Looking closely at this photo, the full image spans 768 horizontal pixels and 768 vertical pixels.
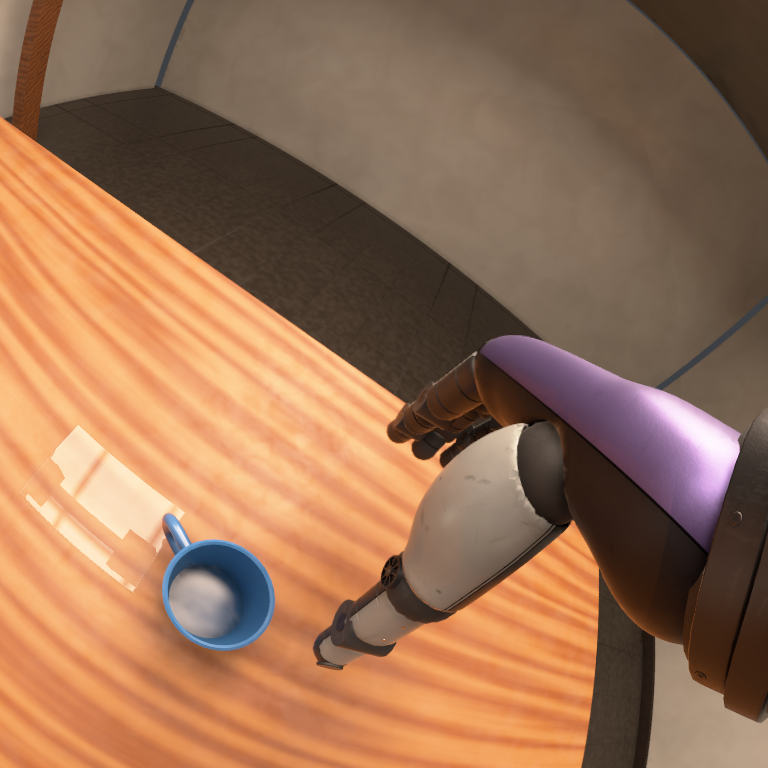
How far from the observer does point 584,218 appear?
8.953 feet

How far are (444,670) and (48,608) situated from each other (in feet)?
1.386

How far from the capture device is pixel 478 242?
125.62 inches

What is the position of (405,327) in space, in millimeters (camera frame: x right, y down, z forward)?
(135, -356, 2361)

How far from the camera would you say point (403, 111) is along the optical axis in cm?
262.2

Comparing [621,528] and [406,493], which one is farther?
[406,493]

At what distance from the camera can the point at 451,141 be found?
2.688 m

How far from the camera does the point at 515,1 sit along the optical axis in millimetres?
1728

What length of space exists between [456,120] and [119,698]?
350.3cm

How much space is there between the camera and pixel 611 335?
328.8cm

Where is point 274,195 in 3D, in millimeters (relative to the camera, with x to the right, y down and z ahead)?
(-818, -1408, 2506)

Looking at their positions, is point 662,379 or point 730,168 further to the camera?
point 662,379

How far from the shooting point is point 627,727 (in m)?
1.319

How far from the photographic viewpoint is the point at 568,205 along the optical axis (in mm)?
2712

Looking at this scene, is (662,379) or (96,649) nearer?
(96,649)

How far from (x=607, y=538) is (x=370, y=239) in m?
2.997

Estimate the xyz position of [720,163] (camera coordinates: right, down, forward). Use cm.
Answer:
(286.8, -188.0, 190.7)

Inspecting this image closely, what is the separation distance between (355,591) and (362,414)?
0.791 feet

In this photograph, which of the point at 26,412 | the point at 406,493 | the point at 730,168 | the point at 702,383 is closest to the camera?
the point at 26,412

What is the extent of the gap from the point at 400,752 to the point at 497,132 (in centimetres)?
345.4

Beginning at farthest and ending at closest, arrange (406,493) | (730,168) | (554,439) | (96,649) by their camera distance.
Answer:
(730,168) > (406,493) > (96,649) > (554,439)

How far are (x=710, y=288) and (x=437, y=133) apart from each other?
293.5cm

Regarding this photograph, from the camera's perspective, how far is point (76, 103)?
75.91 inches
